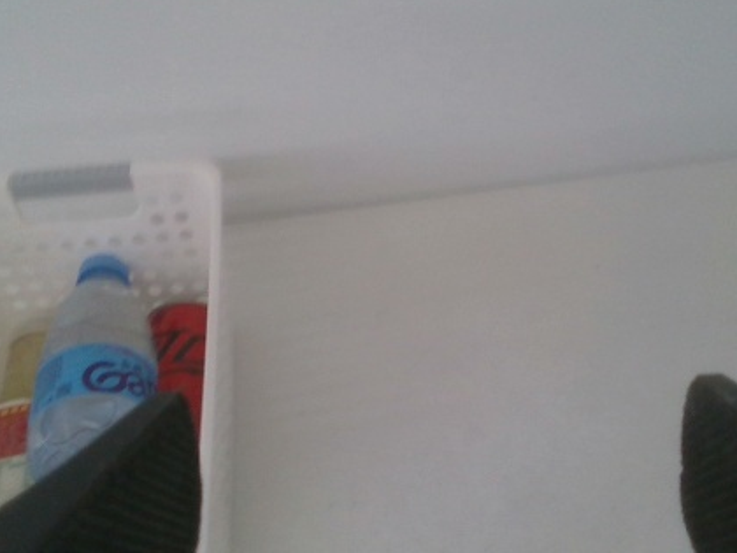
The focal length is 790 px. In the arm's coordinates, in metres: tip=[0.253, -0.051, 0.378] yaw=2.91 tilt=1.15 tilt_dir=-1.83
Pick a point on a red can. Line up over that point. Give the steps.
Red can: at (181, 357)
Going straight down, the gripper lands: below the image
Gap right in the image ≈ -0.142 m
Gap up in the image ≈ 0.236 m
Image right, in the arm's axes = (cos(yaw), sin(yaw)) = (cos(2.91), sin(2.91)) = (-0.973, 0.230)
Image up, in the arm's axes = (-sin(yaw), cos(yaw)) = (-0.230, -0.973)
Move = gap right · image right + gap up · image up = -0.142 · (-0.973, 0.230) + 0.236 · (-0.230, -0.973) = (0.084, -0.262) m
New position = tip + move = (0.253, -0.051) + (0.084, -0.262) = (0.337, -0.313) m
Length of the move = √(0.084² + (-0.262)²) = 0.275 m
Lined up to begin with (within 0.02 m)? 0.275 ≥ 0.02, so no
